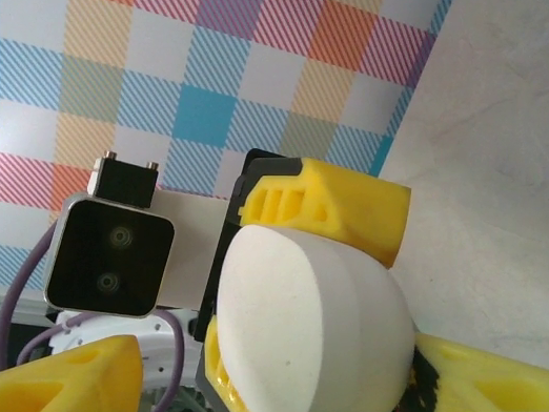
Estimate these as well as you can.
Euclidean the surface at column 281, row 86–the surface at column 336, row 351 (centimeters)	61.5
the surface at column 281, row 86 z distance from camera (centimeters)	64.7
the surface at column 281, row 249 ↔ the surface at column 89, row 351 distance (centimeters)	4.3
